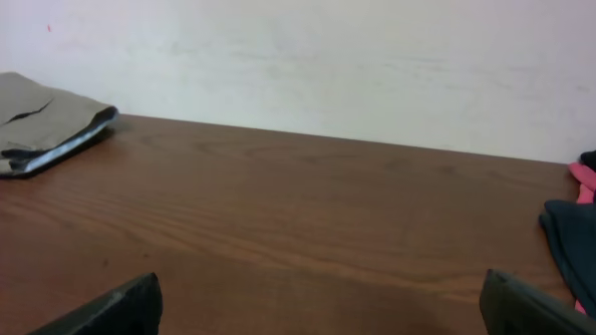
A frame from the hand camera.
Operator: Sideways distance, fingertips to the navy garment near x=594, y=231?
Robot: right: 30.7 centimeters
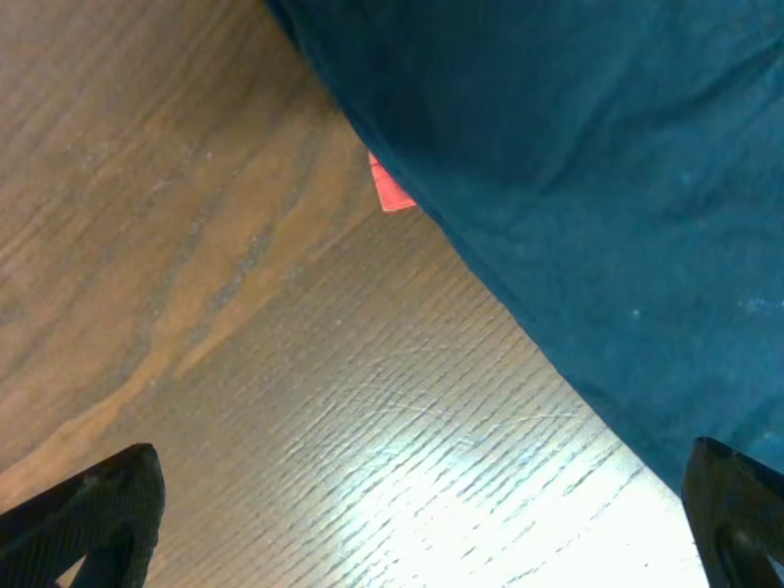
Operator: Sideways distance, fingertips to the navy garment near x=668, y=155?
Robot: right: 9.5 centimeters
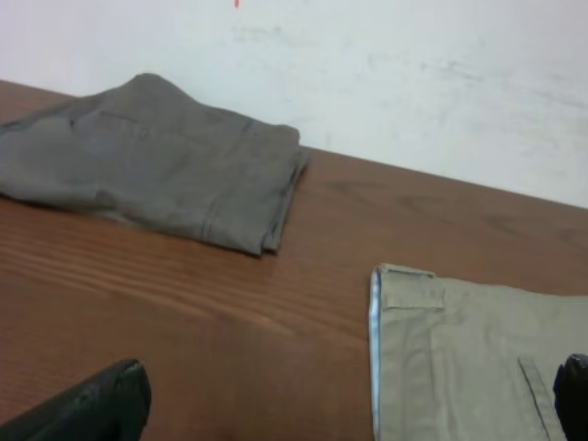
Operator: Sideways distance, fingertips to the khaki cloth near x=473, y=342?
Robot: right: 9.4 centimeters
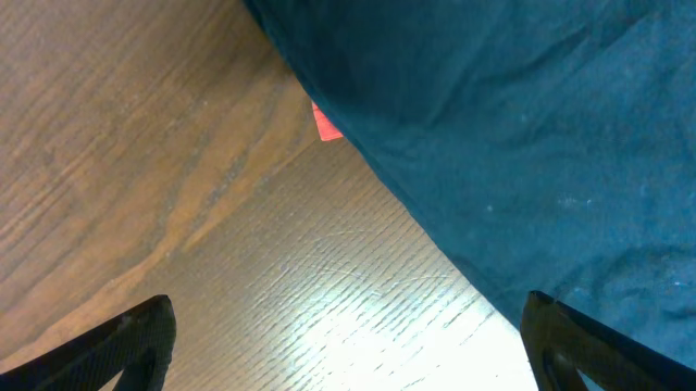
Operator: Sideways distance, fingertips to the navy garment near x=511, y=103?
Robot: right: 9.5 centimeters
